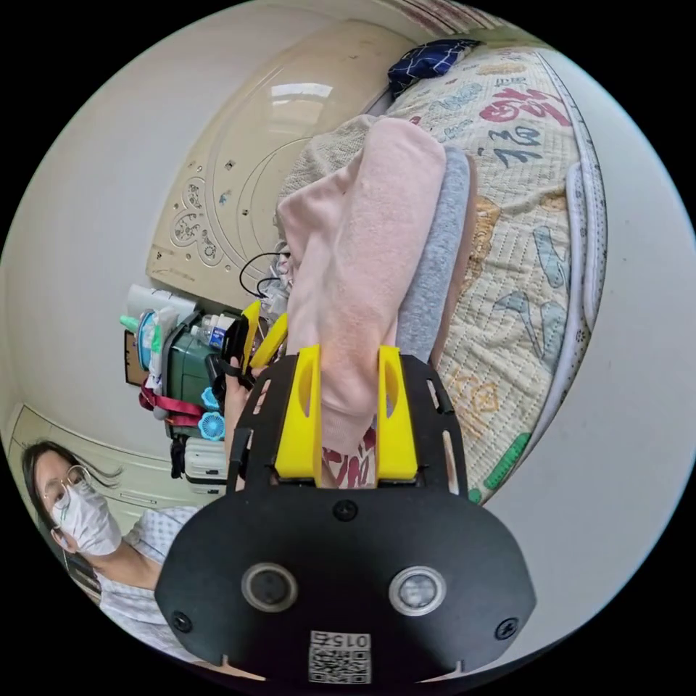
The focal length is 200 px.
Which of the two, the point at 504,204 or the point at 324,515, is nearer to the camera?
the point at 324,515

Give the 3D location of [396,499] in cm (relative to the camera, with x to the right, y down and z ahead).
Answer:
(1.4, 4.0, 4.8)

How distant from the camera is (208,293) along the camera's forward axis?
1.147m

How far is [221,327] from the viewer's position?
40.92 inches

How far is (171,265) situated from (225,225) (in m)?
0.466

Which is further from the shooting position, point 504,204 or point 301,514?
point 504,204

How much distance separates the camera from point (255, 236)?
3.523ft

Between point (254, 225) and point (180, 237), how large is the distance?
0.517 meters

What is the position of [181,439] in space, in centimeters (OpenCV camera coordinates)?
(-120.3, 61.5, 112.1)

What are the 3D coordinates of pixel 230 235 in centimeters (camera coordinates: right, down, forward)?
(-72.4, -73.4, 101.9)

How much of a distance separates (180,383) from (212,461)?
2.031 feet

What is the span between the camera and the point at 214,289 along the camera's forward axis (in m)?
1.150

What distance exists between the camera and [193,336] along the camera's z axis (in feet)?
3.128

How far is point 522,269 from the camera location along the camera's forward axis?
0.770 ft

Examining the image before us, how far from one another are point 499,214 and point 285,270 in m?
0.681

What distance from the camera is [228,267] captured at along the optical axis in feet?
3.648

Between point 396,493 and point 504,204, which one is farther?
point 504,204

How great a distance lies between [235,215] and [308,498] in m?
1.441

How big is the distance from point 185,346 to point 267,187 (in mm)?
1044

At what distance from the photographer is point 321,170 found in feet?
2.006

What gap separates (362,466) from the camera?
1.241 ft
